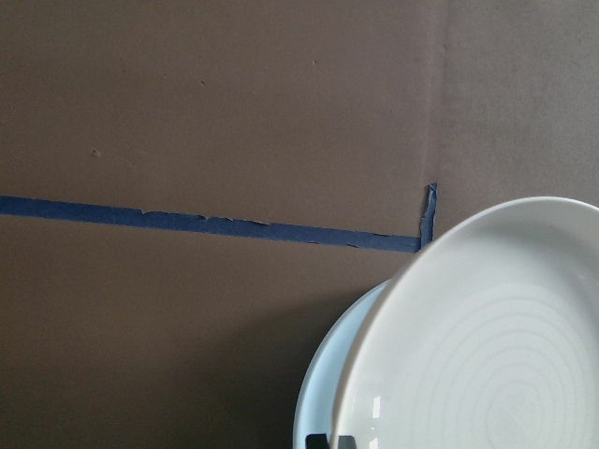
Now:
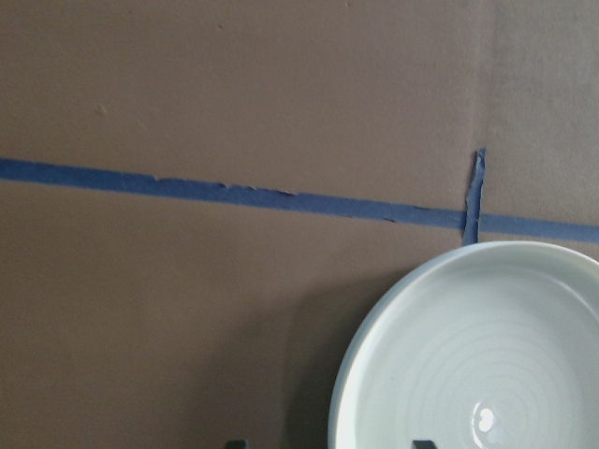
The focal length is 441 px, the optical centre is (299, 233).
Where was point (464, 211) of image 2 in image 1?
[418, 237]
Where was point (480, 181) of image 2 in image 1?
[433, 211]
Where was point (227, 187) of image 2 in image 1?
[207, 219]
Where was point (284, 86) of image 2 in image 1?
[258, 130]
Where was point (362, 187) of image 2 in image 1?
[327, 218]
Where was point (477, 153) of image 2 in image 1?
[430, 187]
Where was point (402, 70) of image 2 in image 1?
[362, 115]
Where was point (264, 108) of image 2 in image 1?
[240, 149]
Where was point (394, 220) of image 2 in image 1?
[356, 247]
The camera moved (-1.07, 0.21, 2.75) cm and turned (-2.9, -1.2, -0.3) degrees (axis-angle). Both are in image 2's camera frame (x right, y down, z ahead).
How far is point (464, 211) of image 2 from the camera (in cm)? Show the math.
Match in image 1: (418, 237)
Lens distortion: small
Corrected for the turn = (418, 237) rotated by (2.9, 1.2, 0.3) degrees = (428, 215)
Disparity in x = 428 - 464 = -36 px
Pixels from centre = 428 - 299 = 129 px
Depth = (focal length * move right - pixels from centre * move ahead) / disparity = (441 * (-1.07) - 129 * 2.75) / (-36) = (-471.87 - 354.75) / (-36) = -826.62 / (-36) = 23.0 cm
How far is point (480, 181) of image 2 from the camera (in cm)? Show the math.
Match in image 1: (433, 211)
Lens distortion: small
Corrected for the turn = (433, 211) rotated by (2.9, 1.2, 0.3) degrees = (444, 189)
Disparity in x = 444 - 480 = -36 px
Pixels from centre = 444 - 299 = 145 px
Depth = (focal length * move right - pixels from centre * move ahead) / disparity = (441 * (-1.07) - 145 * 2.75) / (-36) = (-471.87 - 398.75) / (-36) = -870.62 / (-36) = 24.2 cm
